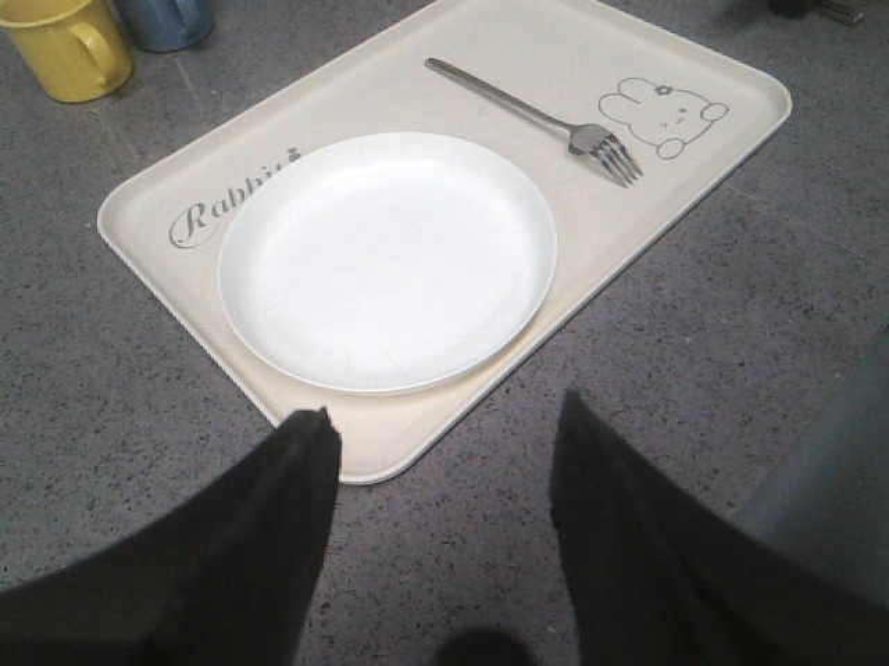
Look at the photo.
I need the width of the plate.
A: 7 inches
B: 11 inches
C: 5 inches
A
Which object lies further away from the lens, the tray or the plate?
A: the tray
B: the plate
A
